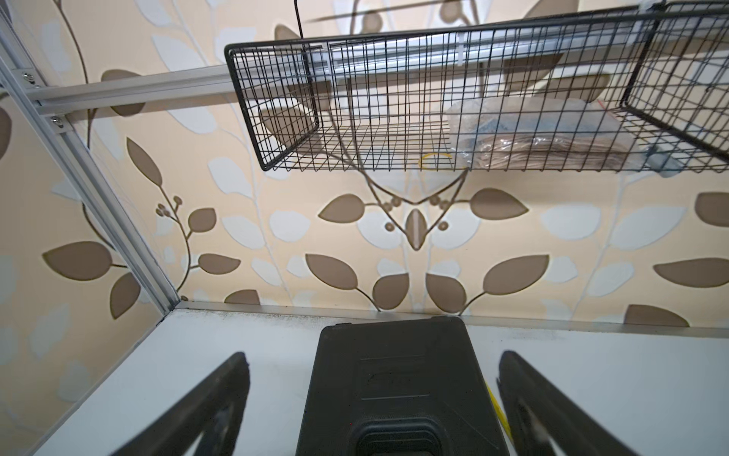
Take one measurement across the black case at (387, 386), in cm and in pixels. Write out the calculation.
True span ≈ 22.7 cm
Edge pixels: (309, 386), (485, 386)
Apparent span = 485 - 309 = 176 px
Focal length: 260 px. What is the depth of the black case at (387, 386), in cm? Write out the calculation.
Depth = focal length × true span / apparent span = 260 × 22.7 / 176 = 33.5 cm
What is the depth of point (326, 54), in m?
0.298
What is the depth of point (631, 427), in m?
0.316
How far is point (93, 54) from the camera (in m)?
0.364
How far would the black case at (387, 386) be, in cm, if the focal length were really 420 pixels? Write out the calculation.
Depth = focal length × true span / apparent span = 420 × 22.7 / 176 = 54.2 cm
